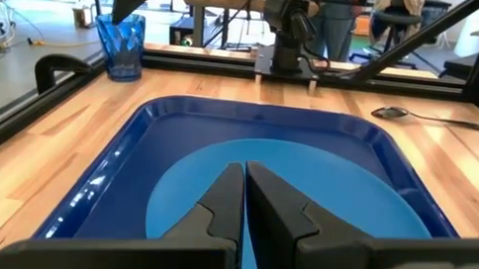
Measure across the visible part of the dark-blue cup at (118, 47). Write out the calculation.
Real span ≈ 7.2 cm
Edge pixels: (103, 47), (143, 47)
Span in the image = 143 - 103 = 40 px
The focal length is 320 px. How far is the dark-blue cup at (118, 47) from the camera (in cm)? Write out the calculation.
Depth = focal length · real span / span in the image = 320 · 7.2 / 40 = 57.6 cm
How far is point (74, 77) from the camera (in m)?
0.582
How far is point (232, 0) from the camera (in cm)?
183.5
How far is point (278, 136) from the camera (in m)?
0.464
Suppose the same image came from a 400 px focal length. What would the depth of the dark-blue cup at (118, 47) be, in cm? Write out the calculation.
Depth = focal length · real span / span in the image = 400 · 7.2 / 40 = 72.0 cm
